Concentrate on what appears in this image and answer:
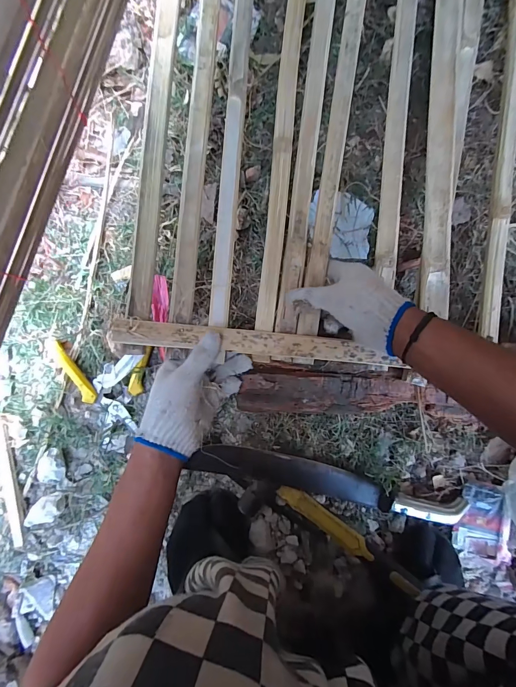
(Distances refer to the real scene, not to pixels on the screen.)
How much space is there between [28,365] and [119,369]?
0.12 m

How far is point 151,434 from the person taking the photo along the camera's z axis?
1.179 feet

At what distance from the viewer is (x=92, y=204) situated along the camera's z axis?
19.09 inches

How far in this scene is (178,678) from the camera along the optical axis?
11.2cm

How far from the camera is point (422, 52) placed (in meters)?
0.47

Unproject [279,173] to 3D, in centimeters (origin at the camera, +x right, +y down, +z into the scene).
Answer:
(2.6, -21.0, 43.3)

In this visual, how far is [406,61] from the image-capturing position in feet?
1.48

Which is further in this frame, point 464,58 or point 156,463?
point 464,58

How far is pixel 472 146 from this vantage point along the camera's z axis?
1.640 ft

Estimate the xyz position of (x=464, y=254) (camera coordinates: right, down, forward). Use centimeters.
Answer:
(30.2, -13.0, 51.4)

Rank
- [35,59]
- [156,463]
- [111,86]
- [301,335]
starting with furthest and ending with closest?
[111,86] > [301,335] > [156,463] > [35,59]

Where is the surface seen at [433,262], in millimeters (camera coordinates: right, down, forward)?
(225, -104, 448)

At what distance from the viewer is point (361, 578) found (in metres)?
0.48

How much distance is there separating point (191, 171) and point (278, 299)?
18.7cm

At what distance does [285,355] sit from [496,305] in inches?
11.44

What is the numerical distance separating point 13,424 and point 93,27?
17.39 inches

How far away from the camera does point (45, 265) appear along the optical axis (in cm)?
47.9

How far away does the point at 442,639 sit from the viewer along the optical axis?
323mm

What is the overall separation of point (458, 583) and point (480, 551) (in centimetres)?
5.6

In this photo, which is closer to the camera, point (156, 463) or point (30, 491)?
point (156, 463)

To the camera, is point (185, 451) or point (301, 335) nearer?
point (185, 451)

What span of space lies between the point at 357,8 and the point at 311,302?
1.281ft

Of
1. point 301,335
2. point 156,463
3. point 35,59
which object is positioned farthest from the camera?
point 301,335
